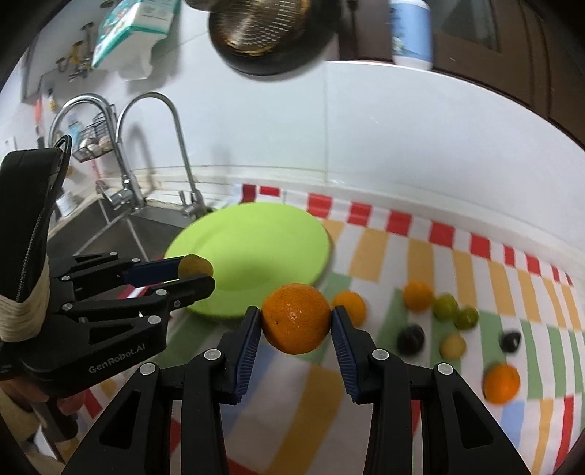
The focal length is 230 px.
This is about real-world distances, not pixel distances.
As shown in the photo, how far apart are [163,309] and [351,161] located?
325 millimetres

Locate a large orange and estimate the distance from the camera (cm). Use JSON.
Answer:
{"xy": [296, 319], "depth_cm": 10.4}

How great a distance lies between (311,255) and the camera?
269mm

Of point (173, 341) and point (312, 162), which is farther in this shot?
point (312, 162)

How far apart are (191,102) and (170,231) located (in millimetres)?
275

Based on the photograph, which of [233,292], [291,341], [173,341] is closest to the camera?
[291,341]

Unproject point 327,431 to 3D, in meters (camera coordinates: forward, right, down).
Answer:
(0.132, 0.025, 0.140)

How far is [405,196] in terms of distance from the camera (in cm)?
32.1

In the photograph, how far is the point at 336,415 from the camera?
0.14 m

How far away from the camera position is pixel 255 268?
10.71 inches

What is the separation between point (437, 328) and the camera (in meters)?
0.19

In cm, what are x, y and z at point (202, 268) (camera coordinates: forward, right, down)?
(16.9, -7.5, 1.4)

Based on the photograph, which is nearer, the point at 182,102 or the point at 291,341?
the point at 291,341

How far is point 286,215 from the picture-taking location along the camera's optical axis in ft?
1.12

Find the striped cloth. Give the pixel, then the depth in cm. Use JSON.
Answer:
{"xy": [486, 277], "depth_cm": 23.5}

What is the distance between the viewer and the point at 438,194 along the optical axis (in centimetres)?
29.7

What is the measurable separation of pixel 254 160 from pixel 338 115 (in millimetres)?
181

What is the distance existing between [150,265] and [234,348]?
0.12 metres

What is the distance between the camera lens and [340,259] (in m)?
0.28
